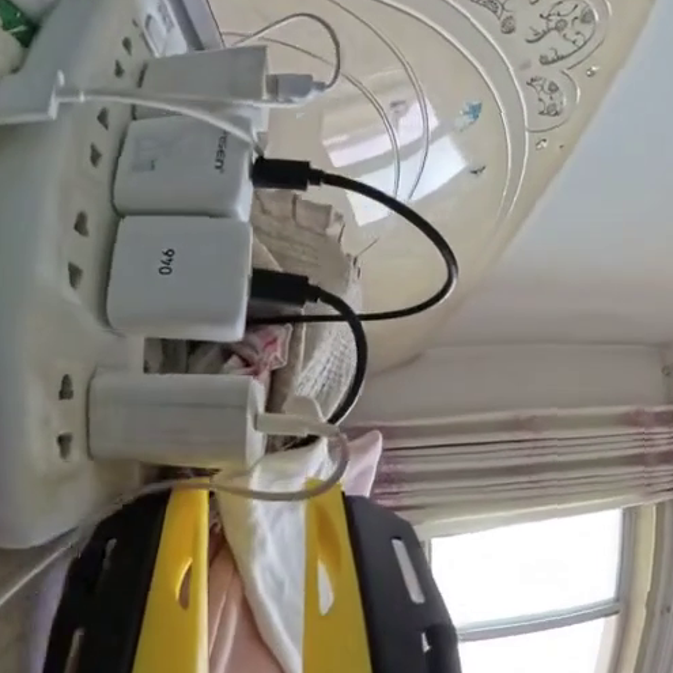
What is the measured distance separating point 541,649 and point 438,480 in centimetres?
173.3

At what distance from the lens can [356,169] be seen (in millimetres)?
862

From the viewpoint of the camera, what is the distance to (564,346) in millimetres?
2613

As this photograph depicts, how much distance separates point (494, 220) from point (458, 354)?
1.448 metres

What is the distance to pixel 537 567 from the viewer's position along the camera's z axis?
7.357 ft

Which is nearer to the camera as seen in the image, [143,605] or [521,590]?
[143,605]

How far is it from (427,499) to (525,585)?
118.5 centimetres

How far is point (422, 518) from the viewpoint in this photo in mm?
1954

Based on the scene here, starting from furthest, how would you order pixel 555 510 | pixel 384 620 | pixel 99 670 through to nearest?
pixel 555 510 > pixel 384 620 > pixel 99 670

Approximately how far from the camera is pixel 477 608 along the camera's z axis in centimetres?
213.2

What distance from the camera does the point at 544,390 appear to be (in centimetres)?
246.8

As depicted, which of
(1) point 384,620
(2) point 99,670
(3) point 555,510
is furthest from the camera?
(3) point 555,510

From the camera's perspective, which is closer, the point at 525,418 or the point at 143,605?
the point at 143,605

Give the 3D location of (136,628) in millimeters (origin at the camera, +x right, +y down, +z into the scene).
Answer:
(-38, 54, 51)

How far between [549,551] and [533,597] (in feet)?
1.168

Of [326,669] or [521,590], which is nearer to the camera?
[326,669]

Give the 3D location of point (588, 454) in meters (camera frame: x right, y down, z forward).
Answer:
(1.720, 0.628, 2.252)

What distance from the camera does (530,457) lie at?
218.2cm

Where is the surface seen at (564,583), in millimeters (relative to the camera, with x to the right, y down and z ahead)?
(1819, 1609, 2213)

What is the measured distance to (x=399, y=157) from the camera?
86.3cm

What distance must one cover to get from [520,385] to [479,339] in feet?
1.325

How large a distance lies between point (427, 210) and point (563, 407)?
1998 mm

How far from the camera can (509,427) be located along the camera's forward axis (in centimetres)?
225.5
